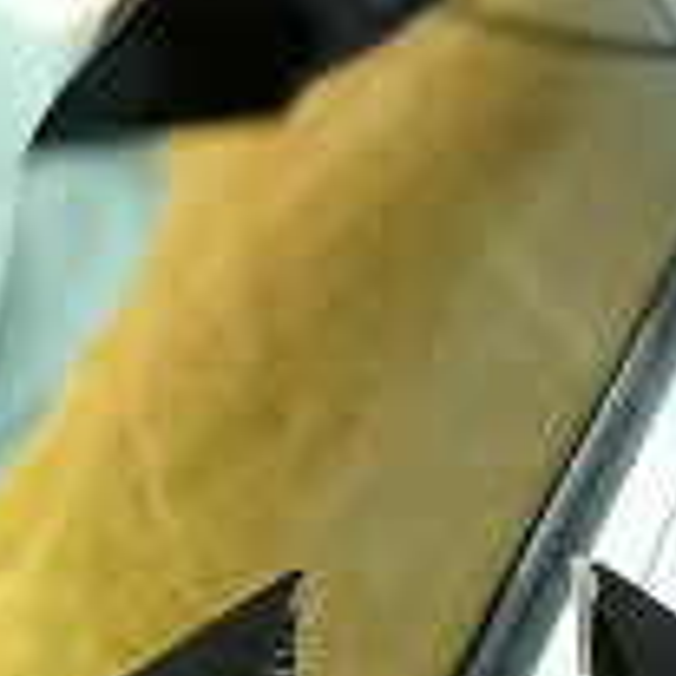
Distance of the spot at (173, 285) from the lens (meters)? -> 0.728 m
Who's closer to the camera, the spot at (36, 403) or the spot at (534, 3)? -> The spot at (36, 403)
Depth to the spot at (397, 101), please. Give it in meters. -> 0.890 m
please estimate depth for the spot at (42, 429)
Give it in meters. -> 0.651 m
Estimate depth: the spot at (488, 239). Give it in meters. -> 0.898 m
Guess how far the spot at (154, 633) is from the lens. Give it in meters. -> 0.647 m
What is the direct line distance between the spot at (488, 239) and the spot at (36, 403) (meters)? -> 0.333 m
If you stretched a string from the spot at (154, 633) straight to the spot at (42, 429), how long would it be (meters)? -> 0.095 m
